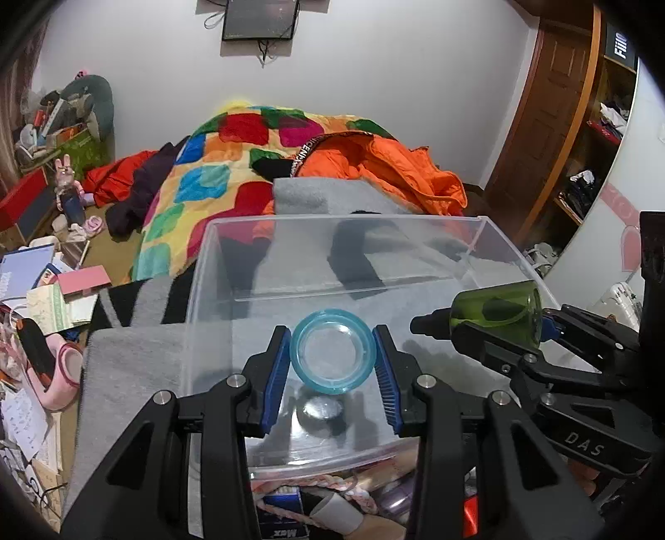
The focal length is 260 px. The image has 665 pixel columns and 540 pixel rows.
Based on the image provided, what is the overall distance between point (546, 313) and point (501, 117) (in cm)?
243.8

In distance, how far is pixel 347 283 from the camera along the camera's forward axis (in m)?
0.242

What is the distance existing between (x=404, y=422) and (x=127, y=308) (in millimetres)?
241

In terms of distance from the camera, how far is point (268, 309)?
0.210 m

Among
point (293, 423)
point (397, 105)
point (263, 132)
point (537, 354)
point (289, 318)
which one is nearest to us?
point (537, 354)

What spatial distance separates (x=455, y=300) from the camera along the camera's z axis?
0.463 feet

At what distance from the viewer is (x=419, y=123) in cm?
161.5

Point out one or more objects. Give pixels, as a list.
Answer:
- clear bin (416,233)
- blue jar (333,357)

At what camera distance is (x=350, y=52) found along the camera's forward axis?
1142 mm

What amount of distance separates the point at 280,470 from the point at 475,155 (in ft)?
8.227

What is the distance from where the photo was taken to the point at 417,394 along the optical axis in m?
0.072

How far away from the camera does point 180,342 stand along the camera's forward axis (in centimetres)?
16.5

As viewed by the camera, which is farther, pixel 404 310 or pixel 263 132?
pixel 263 132

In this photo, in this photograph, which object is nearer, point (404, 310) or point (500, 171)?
point (404, 310)

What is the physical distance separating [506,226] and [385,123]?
1.354 metres

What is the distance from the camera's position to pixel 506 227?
6.048 feet

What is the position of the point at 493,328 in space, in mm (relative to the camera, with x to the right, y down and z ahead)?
(88, 33, 117)

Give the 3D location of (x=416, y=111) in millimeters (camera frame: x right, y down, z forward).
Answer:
(608, -1139, 1528)
